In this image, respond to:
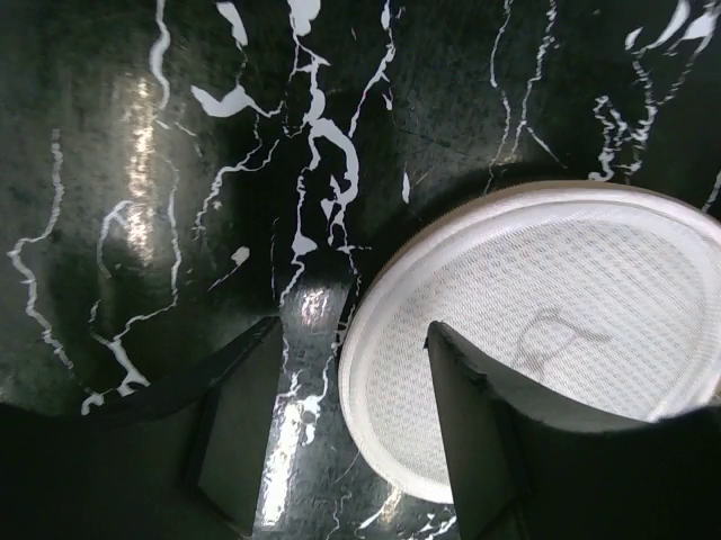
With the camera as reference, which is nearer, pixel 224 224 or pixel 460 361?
pixel 460 361

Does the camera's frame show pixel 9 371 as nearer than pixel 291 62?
No

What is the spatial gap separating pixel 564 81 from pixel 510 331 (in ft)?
0.300

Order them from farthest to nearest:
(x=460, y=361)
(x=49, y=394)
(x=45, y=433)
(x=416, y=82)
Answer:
(x=49, y=394) > (x=416, y=82) > (x=460, y=361) > (x=45, y=433)

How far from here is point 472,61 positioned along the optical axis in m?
0.133

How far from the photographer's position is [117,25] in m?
0.113

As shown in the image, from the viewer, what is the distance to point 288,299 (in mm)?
157

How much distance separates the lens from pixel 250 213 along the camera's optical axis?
14.1 cm

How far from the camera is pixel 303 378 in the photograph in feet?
0.567

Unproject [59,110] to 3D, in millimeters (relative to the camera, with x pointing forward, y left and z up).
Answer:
(119, 83, 45)

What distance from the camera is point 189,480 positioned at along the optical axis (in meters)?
0.073

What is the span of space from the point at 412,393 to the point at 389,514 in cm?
8.2

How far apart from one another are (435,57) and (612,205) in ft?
0.237

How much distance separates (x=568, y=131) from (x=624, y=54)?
28mm

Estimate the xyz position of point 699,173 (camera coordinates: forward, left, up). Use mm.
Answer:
(165, -128, 38)

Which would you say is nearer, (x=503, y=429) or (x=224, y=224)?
(x=503, y=429)

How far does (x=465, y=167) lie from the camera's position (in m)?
0.147

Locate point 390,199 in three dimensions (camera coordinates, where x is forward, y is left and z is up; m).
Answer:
(0.147, -0.009, 0.025)

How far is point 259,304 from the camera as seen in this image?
155mm

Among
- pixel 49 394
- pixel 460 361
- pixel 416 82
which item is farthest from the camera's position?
pixel 49 394

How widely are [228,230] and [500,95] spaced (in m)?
0.097

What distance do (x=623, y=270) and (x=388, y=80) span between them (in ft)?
0.354

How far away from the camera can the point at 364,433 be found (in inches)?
7.10
